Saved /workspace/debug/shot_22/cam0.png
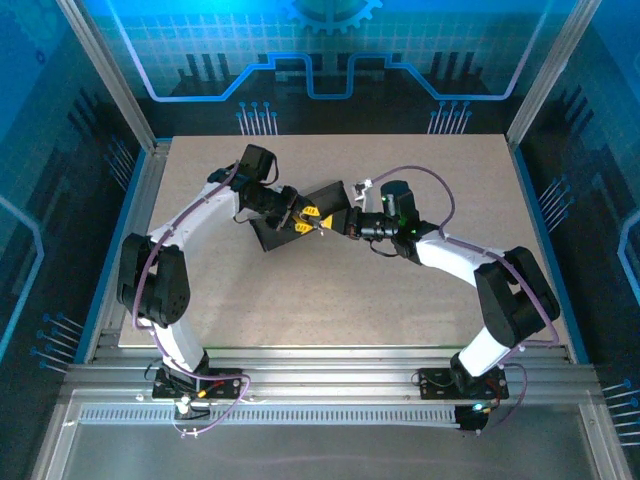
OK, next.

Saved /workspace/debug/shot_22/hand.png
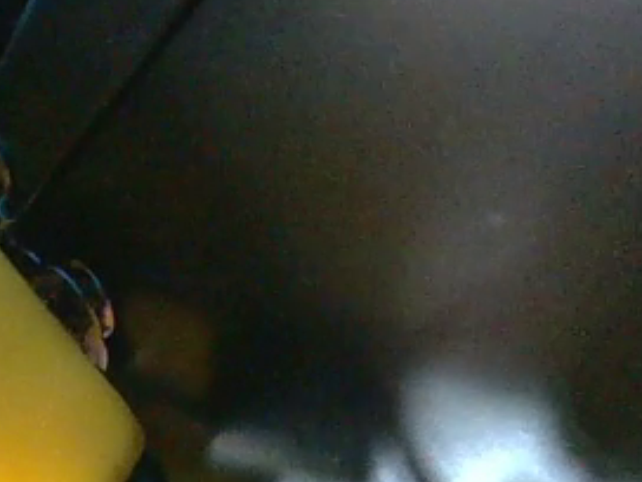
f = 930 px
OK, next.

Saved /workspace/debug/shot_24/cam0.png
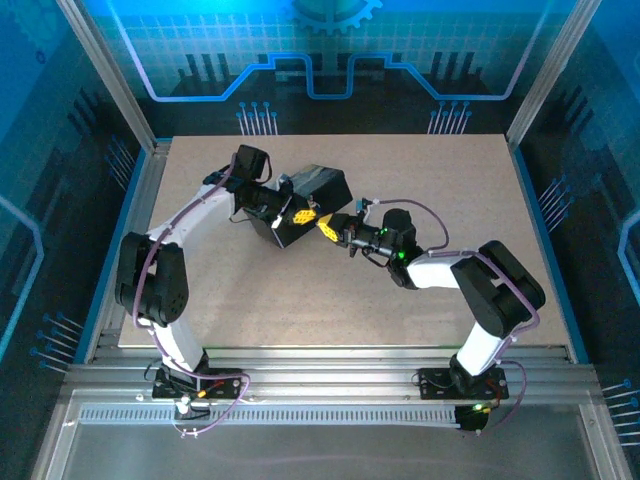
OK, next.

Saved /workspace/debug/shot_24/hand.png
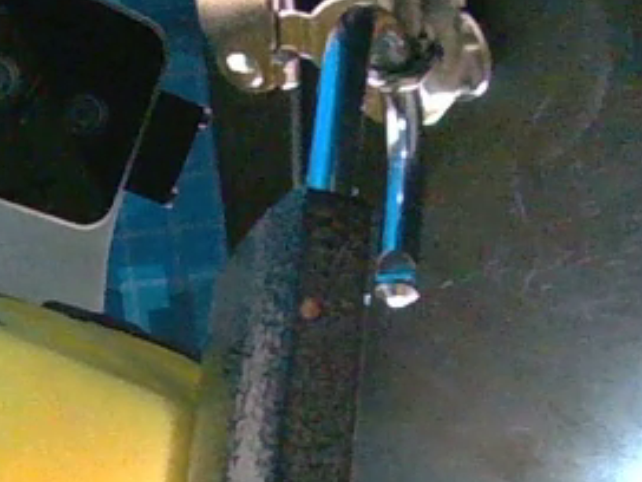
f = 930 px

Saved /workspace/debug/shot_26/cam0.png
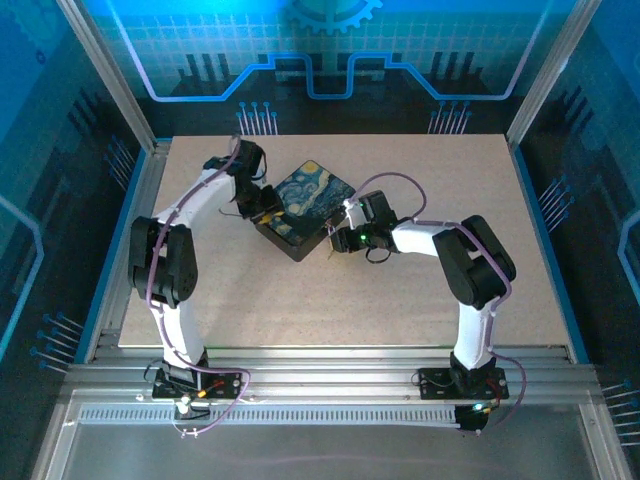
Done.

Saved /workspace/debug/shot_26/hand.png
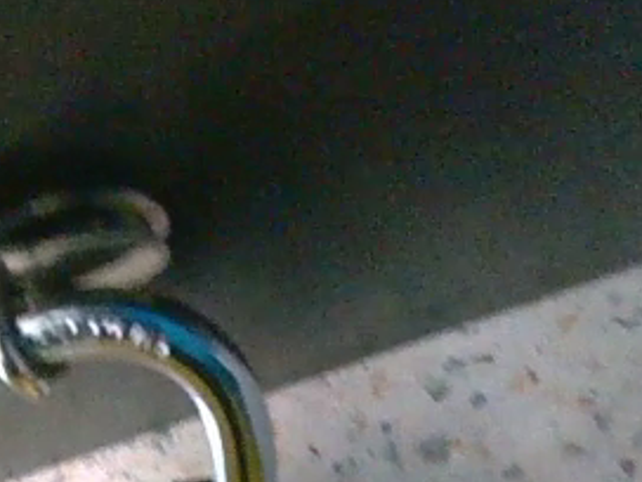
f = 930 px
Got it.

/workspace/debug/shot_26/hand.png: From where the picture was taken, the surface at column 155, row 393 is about 10.8cm away.
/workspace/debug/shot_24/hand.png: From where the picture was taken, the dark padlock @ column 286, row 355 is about 8.3cm away.
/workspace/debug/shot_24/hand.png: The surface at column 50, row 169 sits 17.6cm from the camera.
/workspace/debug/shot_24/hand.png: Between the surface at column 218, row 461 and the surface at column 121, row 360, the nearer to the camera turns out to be the surface at column 218, row 461.
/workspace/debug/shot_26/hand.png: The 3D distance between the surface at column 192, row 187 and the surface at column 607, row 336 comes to 5.8cm.
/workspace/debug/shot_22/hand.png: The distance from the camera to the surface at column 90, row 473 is 9.9cm.
